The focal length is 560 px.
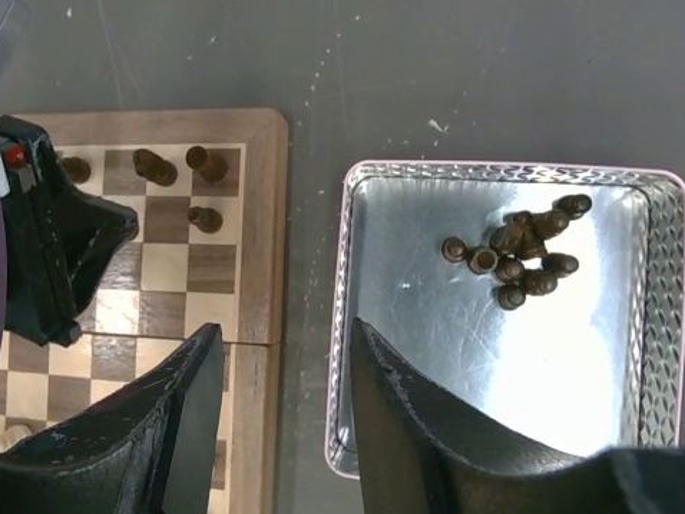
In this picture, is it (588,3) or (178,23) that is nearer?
(588,3)

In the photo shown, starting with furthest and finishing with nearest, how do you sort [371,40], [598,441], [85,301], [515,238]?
[371,40] > [598,441] > [515,238] > [85,301]

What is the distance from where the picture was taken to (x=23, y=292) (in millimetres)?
218

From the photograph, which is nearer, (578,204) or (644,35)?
(578,204)

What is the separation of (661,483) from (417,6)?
14.42 inches

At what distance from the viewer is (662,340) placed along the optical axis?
11.95 inches

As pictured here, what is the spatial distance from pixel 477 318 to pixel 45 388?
0.277 meters

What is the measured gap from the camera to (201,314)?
1.107 feet

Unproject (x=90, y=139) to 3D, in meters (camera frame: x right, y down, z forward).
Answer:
(-0.164, -0.077, 0.354)

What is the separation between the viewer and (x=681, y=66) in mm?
336

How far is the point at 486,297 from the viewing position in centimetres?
34.1

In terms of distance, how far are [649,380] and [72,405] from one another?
1.118 ft

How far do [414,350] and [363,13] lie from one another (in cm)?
21.6

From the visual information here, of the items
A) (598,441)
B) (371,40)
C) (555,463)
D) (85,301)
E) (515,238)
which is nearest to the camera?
(555,463)

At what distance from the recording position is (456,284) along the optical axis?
34.4 centimetres

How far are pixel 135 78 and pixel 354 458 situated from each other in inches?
11.51

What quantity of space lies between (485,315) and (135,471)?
0.298 m

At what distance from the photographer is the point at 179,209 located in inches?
13.51

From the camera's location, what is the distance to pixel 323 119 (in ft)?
1.184

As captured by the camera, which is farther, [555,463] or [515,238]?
[515,238]

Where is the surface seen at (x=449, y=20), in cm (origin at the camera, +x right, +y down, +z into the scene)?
(6.6, -14.8, 35.4)

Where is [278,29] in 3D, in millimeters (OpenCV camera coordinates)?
(-42, -151, 368)

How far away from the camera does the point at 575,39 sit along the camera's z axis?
0.344 m
